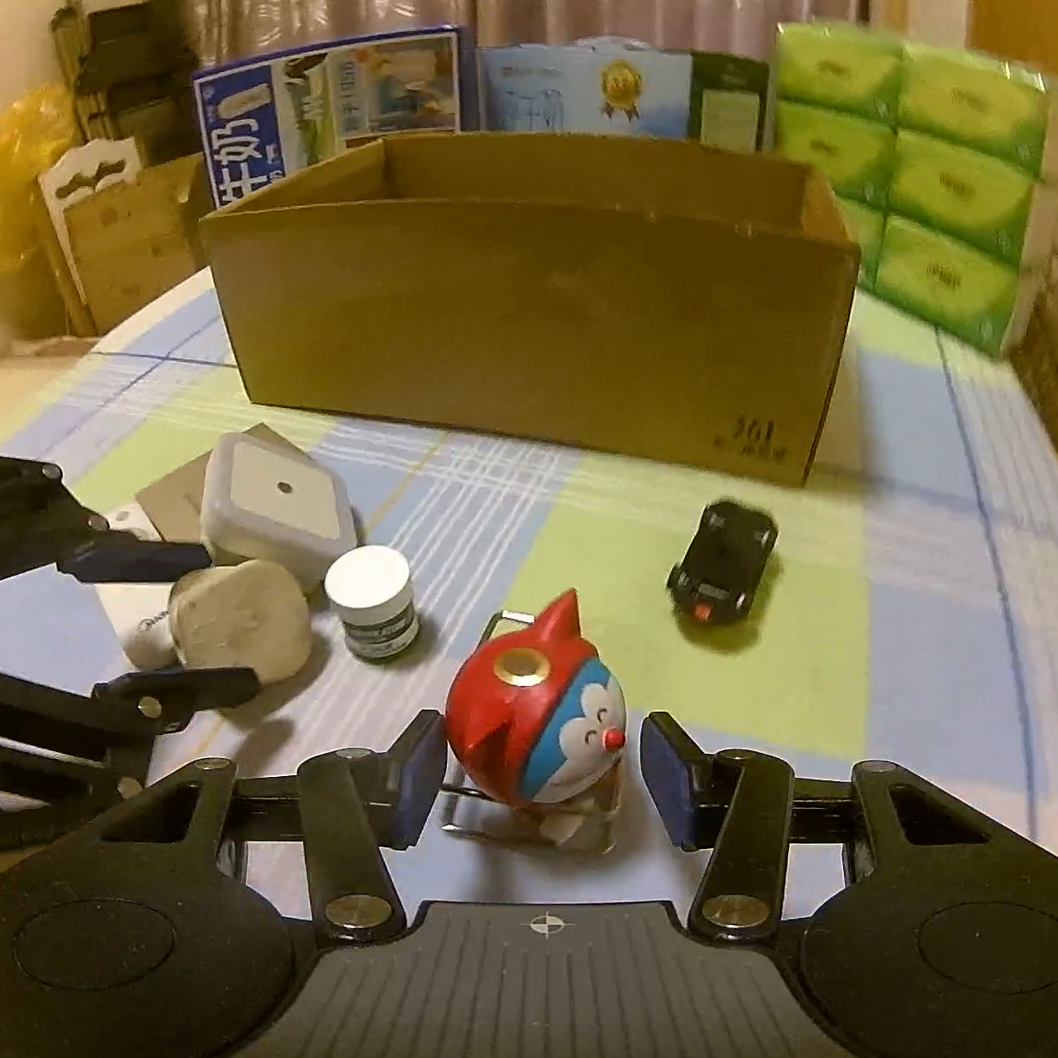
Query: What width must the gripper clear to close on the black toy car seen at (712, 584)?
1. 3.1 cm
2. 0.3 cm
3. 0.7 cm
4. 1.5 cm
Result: 1. 3.1 cm
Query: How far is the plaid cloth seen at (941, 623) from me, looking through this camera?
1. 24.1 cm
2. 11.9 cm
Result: 1. 24.1 cm
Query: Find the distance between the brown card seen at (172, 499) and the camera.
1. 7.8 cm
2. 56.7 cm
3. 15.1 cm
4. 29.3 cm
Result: 4. 29.3 cm
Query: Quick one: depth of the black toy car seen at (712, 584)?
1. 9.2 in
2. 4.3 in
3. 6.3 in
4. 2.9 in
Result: 1. 9.2 in
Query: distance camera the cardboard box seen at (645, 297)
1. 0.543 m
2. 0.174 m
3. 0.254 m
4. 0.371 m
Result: 3. 0.254 m
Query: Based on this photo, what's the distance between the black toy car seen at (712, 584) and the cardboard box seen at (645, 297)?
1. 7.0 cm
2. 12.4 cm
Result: 2. 12.4 cm
